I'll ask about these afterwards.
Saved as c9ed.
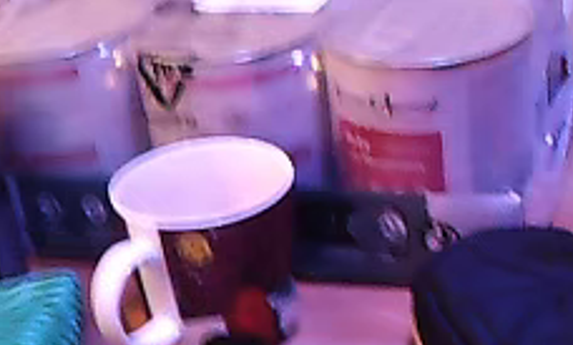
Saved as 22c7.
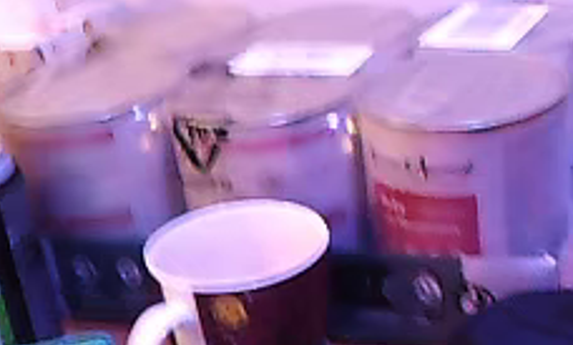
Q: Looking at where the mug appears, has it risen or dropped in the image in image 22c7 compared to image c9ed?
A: dropped
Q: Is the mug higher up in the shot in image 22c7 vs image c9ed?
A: no
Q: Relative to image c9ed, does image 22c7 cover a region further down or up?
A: up
